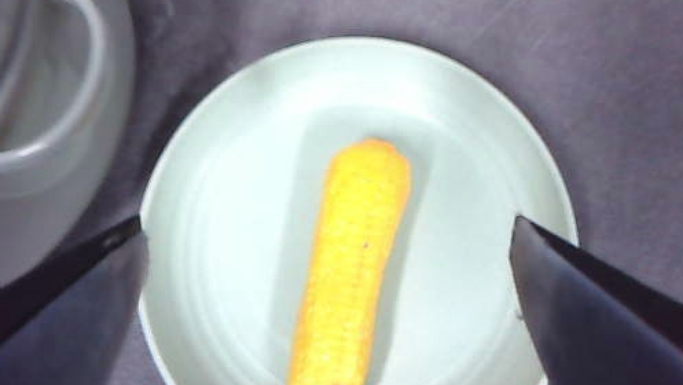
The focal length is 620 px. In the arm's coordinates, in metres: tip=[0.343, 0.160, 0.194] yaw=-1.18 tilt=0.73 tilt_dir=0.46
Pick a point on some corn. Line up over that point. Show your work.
Corn: pixel (346, 294)
Where the gripper would land: (345, 285)
Gap right in the image: about 0.001 m
Gap up in the image: about -0.004 m
Image right, in the arm's axes = (cos(yaw), sin(yaw)) = (cos(-1.18), sin(-1.18)) = (0.381, -0.925)
Image up, in the arm's axes = (-sin(yaw), cos(yaw)) = (0.925, 0.381)
Move = gap right * image right + gap up * image up = 0.001 * (0.381, -0.925) + (-0.004) * (0.925, 0.381) = (-0.003, -0.002) m
Target = tip + move = (0.343, 0.160) + (-0.003, -0.002) = (0.340, 0.158) m
Distance to move = sqrt((-0.003)^2 + (-0.002)^2) = 0.004 m
Lined up before moving (within 0.02 m)? 0.004 < 0.02, so yes
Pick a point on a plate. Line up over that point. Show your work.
Plate: pixel (224, 198)
Where the gripper would land: (345, 285)
Gap right in the image: about -0.062 m
Gap up in the image: about 0.044 m
Image right, in the arm's axes = (cos(yaw), sin(yaw)) = (cos(-1.18), sin(-1.18)) = (0.381, -0.925)
Image up, in the arm's axes = (-sin(yaw), cos(yaw)) = (0.925, 0.381)
Move = gap right * image right + gap up * image up = -0.062 * (0.381, -0.925) + 0.044 * (0.925, 0.381) = (0.017, 0.074) m
Target = tip + move = (0.343, 0.160) + (0.017, 0.074) = (0.360, 0.234) m
Distance to move = sqrt(0.017^2 + 0.074^2) = 0.076 m
Lined up before moving (within 0.02 m)? 0.076 >= 0.02, so no
